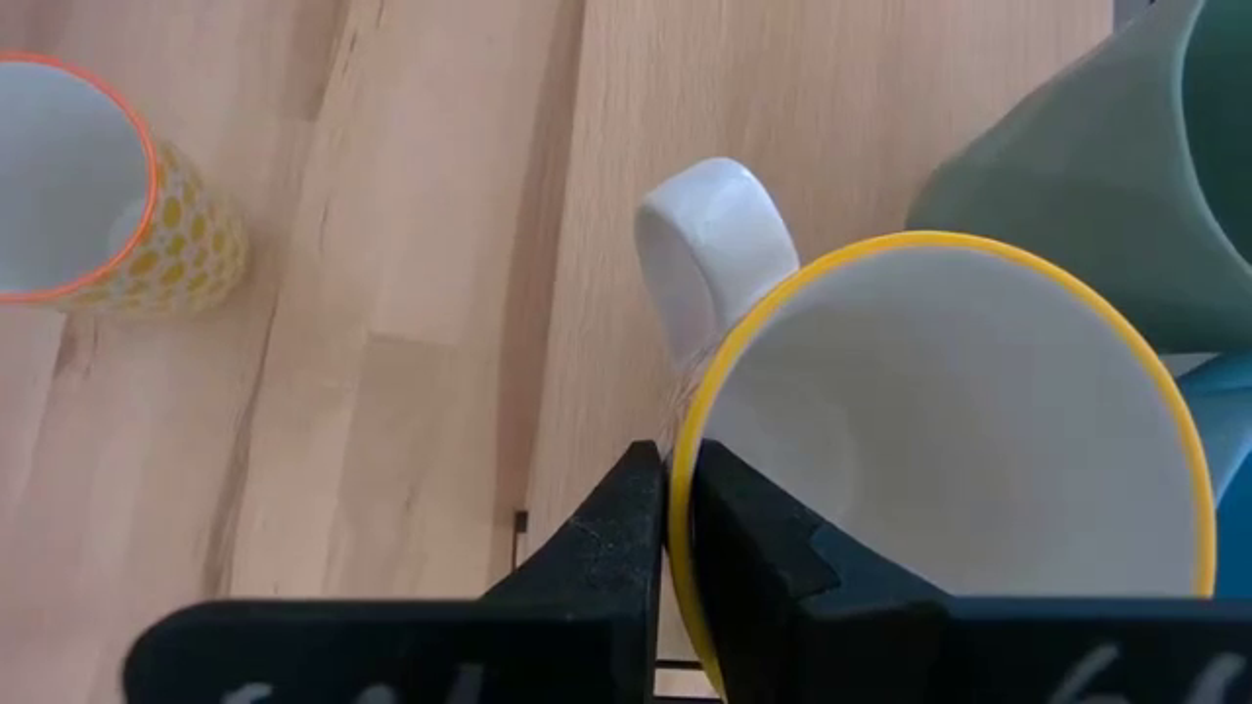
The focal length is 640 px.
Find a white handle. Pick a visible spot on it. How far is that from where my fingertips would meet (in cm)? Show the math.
Where the fingertips would meet: pixel (680, 463), depth ≈ 10.9 cm
White handle: pixel (713, 233), depth ≈ 11.4 cm
Forward = object depth − fingertip depth = 11.4 − 10.9 = 0.5 cm
Right of the fingertips ≈ 0.6 cm
Down from the fingertips ≈ -4.0 cm
Total distance = √(forward² + right² + down²) = √(0.5² + 0.6² + (-4.0)²) = 4.1 cm
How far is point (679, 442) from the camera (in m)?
0.092
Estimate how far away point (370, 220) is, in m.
0.332
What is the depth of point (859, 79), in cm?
22.2
